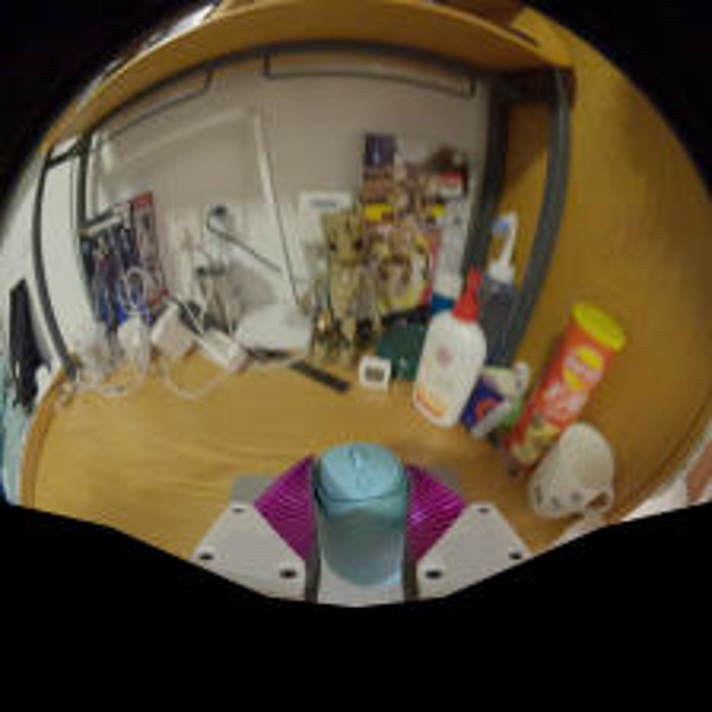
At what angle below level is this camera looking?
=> About 38°.
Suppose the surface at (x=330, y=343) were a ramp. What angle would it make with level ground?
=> About 55°.
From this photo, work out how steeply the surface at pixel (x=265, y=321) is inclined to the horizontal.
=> About 3°.
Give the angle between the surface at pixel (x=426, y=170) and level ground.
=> About 89°.
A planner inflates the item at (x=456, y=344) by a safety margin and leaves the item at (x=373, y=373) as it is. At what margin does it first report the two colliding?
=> About 4.1 cm.
